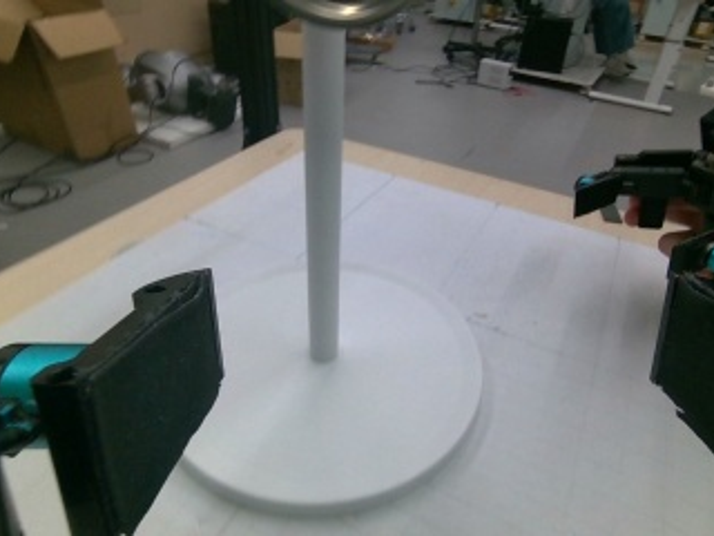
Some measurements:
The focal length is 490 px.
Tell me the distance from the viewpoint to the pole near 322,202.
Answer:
25.4cm
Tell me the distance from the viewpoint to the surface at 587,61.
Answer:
366.4cm
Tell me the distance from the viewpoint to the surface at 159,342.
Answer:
7.4cm
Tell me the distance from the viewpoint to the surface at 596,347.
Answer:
35.0cm
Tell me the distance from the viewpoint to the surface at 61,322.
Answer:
35.9cm
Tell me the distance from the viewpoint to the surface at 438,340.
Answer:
33.7cm
